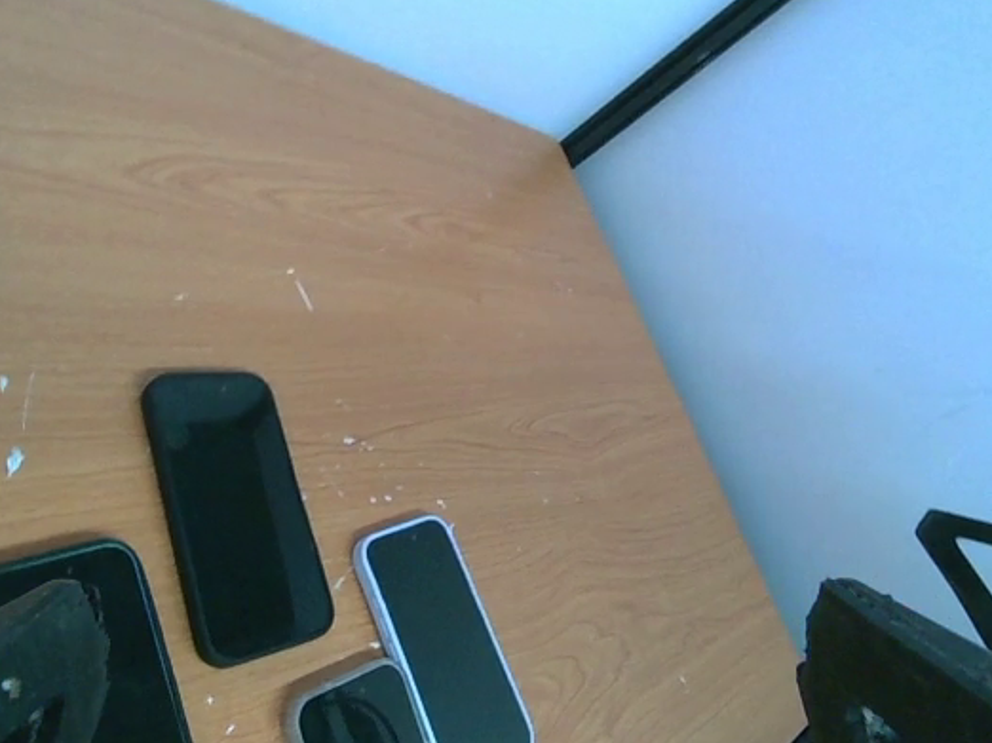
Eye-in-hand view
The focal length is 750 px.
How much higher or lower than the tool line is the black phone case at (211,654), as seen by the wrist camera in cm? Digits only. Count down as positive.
19.6
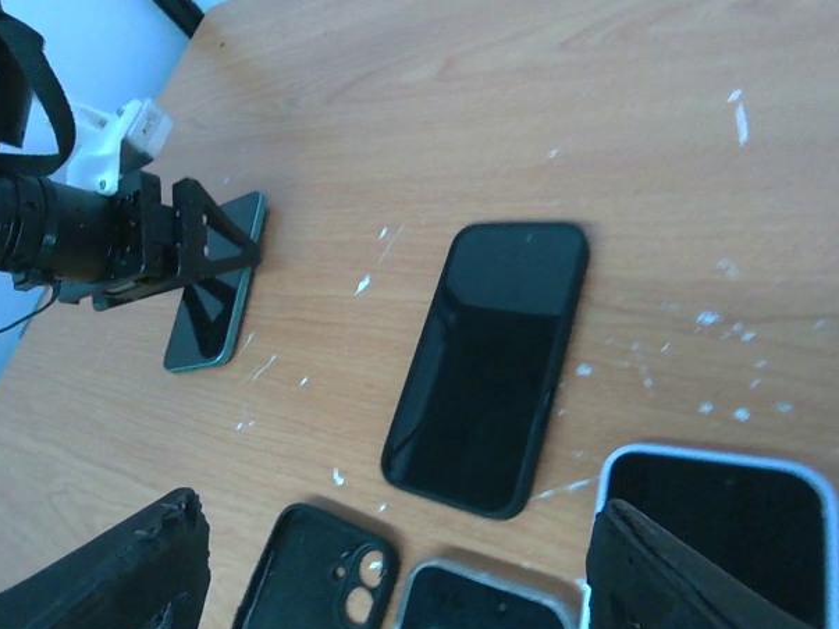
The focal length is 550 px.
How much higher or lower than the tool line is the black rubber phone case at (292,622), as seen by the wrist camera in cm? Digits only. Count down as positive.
17.7
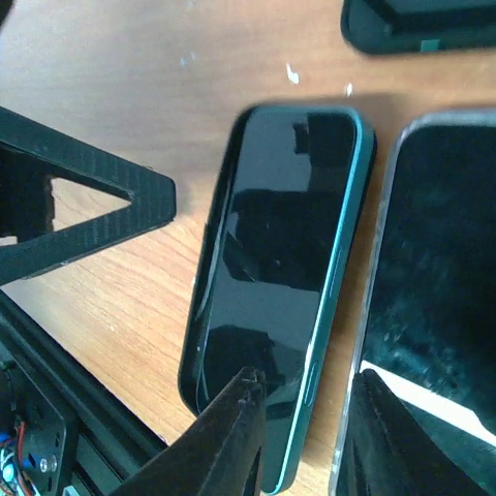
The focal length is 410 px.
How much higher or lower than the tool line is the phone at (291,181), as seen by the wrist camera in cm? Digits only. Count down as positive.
-2.1
